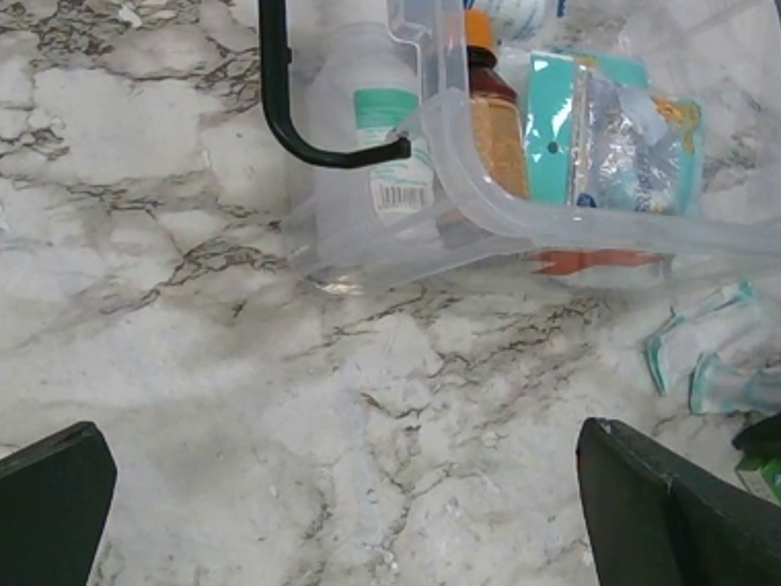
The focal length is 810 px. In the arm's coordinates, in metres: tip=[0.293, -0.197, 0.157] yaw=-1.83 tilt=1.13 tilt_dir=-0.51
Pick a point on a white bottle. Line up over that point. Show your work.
White bottle: at (362, 95)
Spot straight below the gripper: (156, 465)
Gap right in the picture ≈ 0.054 m
Gap up in the picture ≈ 0.127 m
Picture right, in the arm's axes = (cos(yaw), sin(yaw)) = (cos(-1.83), sin(-1.83)) = (-0.256, -0.967)
Picture up, in the arm's axes = (-sin(yaw), cos(yaw)) = (0.967, -0.256)
Move = gap right * picture right + gap up * picture up = 0.054 * (-0.256, -0.967) + 0.127 * (0.967, -0.256) = (0.109, -0.085) m
Target = tip + move = (0.293, -0.197) + (0.109, -0.085) = (0.402, -0.282) m
Distance to move = sqrt(0.109^2 + (-0.085)^2) = 0.138 m
Lined up already (within 0.02 m)? 0.138 >= 0.02, so no
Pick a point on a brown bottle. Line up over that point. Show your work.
Brown bottle: at (494, 105)
Spot straight below the gripper: (156, 465)
Gap right in the picture ≈ 0.110 m
Gap up in the picture ≈ 0.136 m
Picture right, in the arm's axes = (cos(yaw), sin(yaw)) = (cos(-1.83), sin(-1.83)) = (-0.256, -0.967)
Picture up, in the arm's axes = (-sin(yaw), cos(yaw)) = (0.967, -0.256)
Move = gap right * picture right + gap up * picture up = 0.110 * (-0.256, -0.967) + 0.136 * (0.967, -0.256) = (0.103, -0.141) m
Target = tip + move = (0.293, -0.197) + (0.103, -0.141) = (0.396, -0.338) m
Distance to move = sqrt(0.103^2 + (-0.141)^2) = 0.175 m
Lined up already (within 0.02 m)? 0.175 >= 0.02, so no
